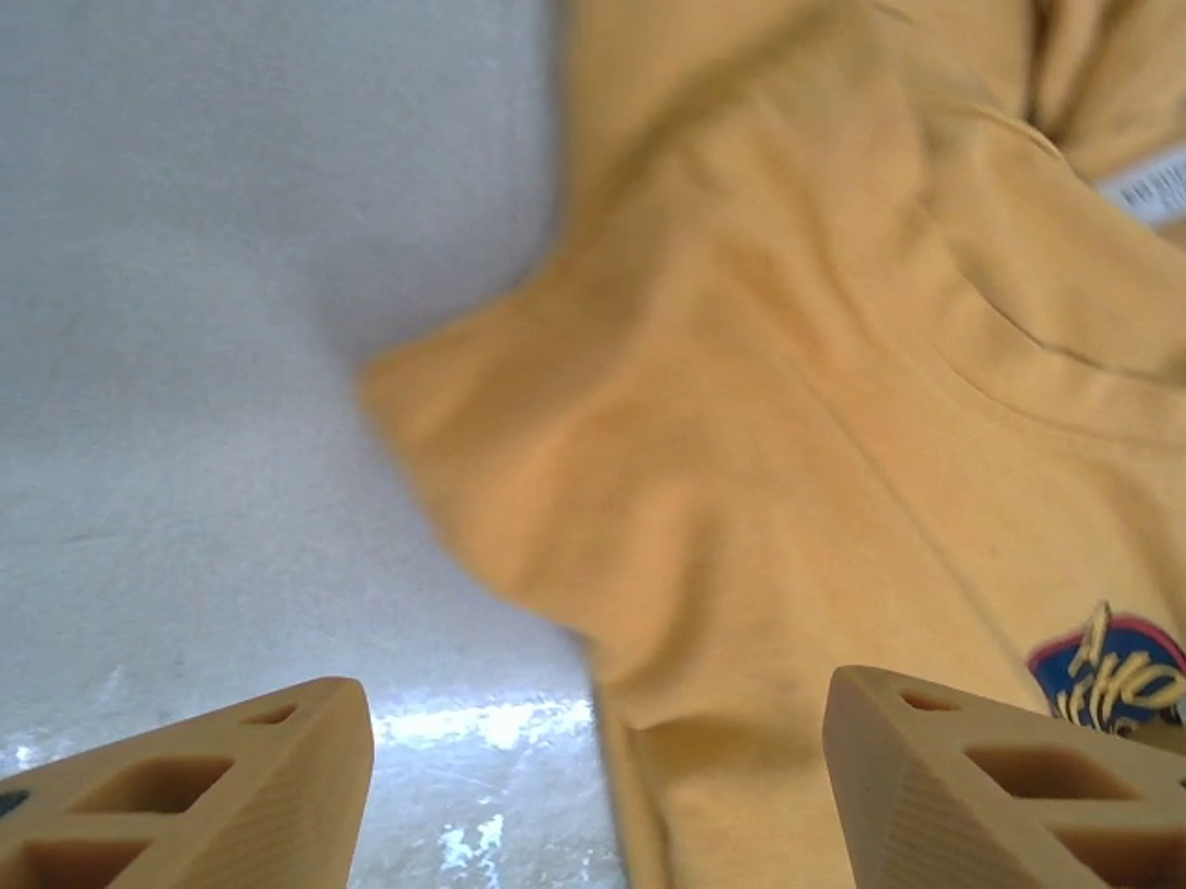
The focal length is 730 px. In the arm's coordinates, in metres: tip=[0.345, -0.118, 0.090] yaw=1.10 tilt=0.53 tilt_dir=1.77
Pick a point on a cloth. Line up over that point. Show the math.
Cloth: at (825, 399)
Spot straight below the gripper: (457, 559)
Gap right in the picture ≈ 0.100 m
Gap up in the picture ≈ 0.032 m
Picture right, in the arm's axes = (cos(yaw), sin(yaw)) = (cos(1.10), sin(1.10)) = (0.454, 0.891)
Picture up, in the arm's axes = (-sin(yaw), cos(yaw)) = (-0.891, 0.454)
Move = gap right × picture right + gap up × picture up = 0.100 × (0.454, 0.891) + 0.032 × (-0.891, 0.454) = (0.017, 0.104) m
New position = tip + move = (0.345, -0.118) + (0.017, 0.104) = (0.362, -0.014) m
Distance to move = √(0.017² + 0.104²) = 0.105 m
Lined up already (within 0.02 m)? 0.105 ≥ 0.02, so no
